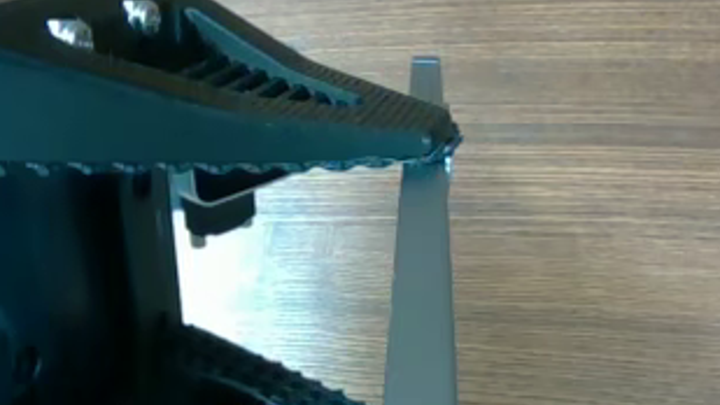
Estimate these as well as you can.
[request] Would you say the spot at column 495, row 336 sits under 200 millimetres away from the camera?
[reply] no
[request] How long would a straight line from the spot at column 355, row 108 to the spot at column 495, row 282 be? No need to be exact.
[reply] approx. 280 millimetres
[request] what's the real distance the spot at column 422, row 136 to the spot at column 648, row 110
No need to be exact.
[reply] approx. 322 millimetres
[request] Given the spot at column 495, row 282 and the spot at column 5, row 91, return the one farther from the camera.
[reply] the spot at column 495, row 282
